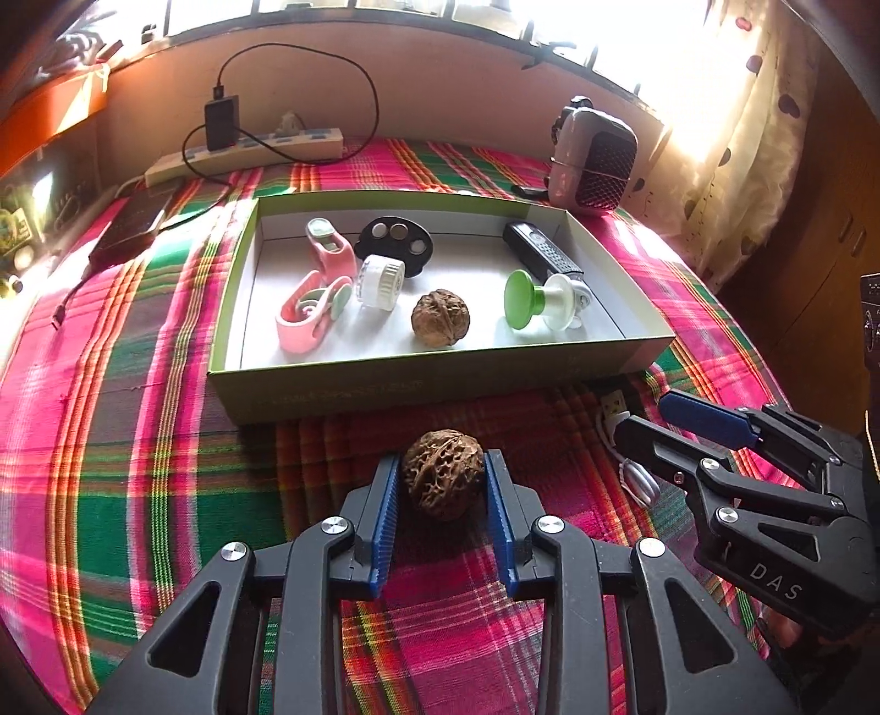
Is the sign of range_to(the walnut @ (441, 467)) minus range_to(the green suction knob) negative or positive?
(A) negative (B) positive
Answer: A
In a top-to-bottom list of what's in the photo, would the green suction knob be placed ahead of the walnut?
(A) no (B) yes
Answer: B
